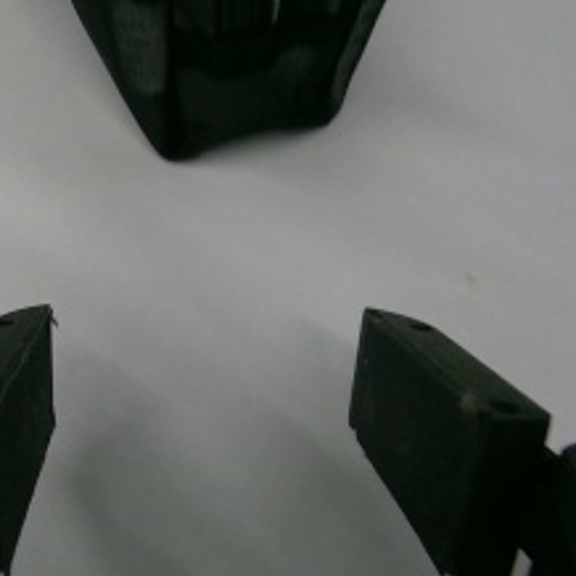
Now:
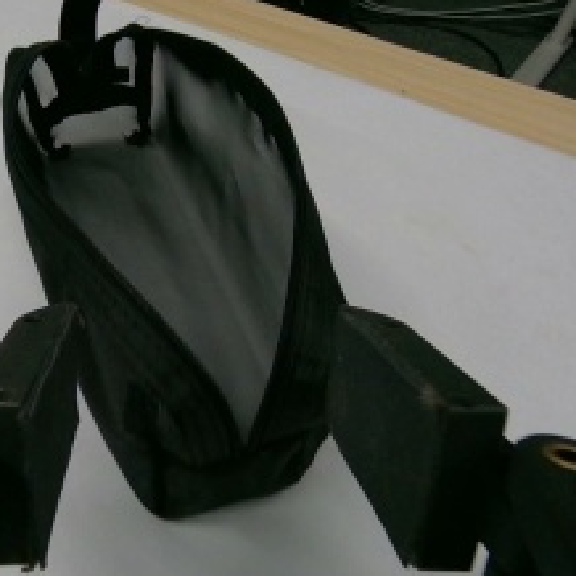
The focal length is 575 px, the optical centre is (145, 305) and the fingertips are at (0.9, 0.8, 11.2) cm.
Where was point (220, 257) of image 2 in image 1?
out of view
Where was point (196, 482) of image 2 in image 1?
[213, 84]
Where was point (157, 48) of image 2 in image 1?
out of view
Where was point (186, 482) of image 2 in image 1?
[204, 96]
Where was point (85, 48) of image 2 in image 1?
out of view
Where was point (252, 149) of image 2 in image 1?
out of view
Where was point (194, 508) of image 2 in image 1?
[210, 140]
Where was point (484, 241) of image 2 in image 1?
out of view
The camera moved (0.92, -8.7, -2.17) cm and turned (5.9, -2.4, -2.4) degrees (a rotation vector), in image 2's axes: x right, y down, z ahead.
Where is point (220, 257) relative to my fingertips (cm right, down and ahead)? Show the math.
Match in image 1: out of view, so can't triangulate
Depth by eye ≈ 24.3 cm
Right of the camera = (x - centre x) · depth / focal length = (220 - 145) · 24.3 / 575 = 3.2 cm
Down from the camera = (y - centre y) · depth / focal length = (257 - 305) · 24.3 / 575 = -2.0 cm
From the fingertips = (right, down, depth) - fingertips = (3.2, -2.0, 24.3) - (0.9, 0.8, 11.2) = (2.3, -2.8, 13.1) cm
Between the fingers? no
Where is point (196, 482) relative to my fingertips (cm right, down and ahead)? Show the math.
Match in image 1: (213, 84)
Lens distortion: small
Without the rotation = (213, 84) rotated by (-5.9, 2.4, 2.4) degrees = (243, 152)
Parallax in y = 152 - 482 = -330 px
Pixels from centre = 152 - 305 = -153 px
Depth = (focal length · move down - pixels from centre · move ahead) / parallax = (575 · (-8.7) - (-153) · (-2.17)) / (-330) = (-5002.5 - 332.01) / (-330) = -5334.51 / (-330) = 16.2 cm
Right of the camera = (x - centre x) · depth / focal length = (196 - 145) · 16.2 / 575 = 1.4 cm
Down from the camera = (y - centre y) · depth / focal length = (482 - 305) · 16.2 / 575 = 5.0 cm
From the fingertips = (right, down, depth) - fingertips = (1.4, 5.0, 16.2) - (0.9, 0.8, 11.2) = (0.5, 4.2, 5.0) cm
Between the fingers? no
